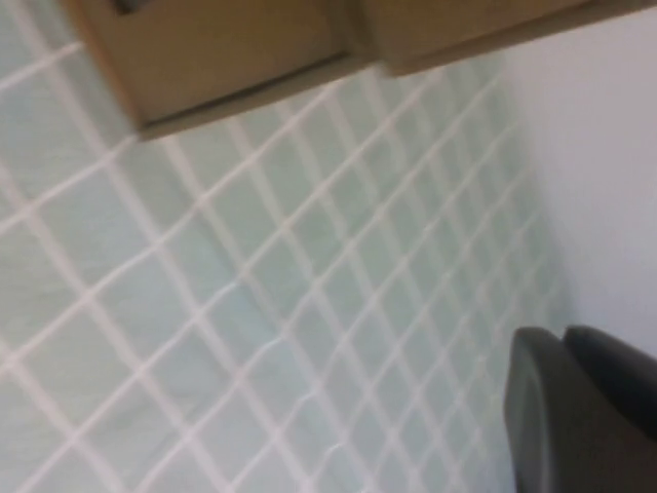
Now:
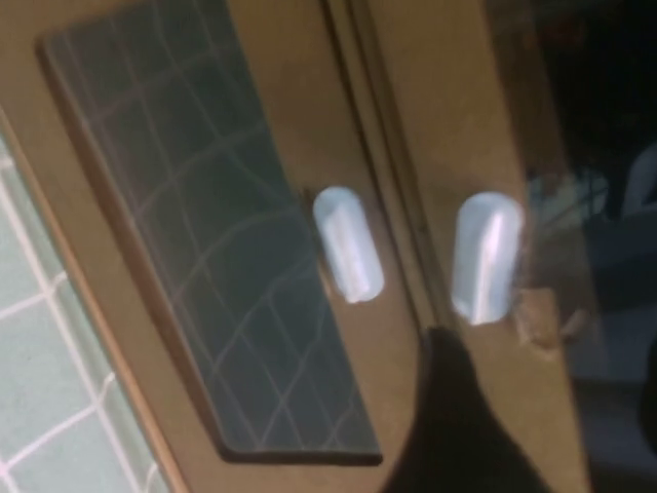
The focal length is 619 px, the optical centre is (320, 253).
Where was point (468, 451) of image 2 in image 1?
on the gripper
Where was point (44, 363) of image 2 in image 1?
out of view
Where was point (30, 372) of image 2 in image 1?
out of view
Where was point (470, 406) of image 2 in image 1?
on the gripper
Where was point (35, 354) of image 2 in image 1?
out of view
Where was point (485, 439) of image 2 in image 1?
on the gripper
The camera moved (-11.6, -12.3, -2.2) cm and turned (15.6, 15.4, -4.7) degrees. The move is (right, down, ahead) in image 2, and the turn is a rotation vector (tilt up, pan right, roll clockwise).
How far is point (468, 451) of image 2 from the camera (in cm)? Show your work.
Same point in image 1: it moves with the camera, so can't triangulate
Depth ≈ 6.6 cm
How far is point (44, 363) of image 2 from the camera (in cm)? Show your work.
Same point in image 1: out of view, so can't triangulate
Depth ≈ 23.4 cm
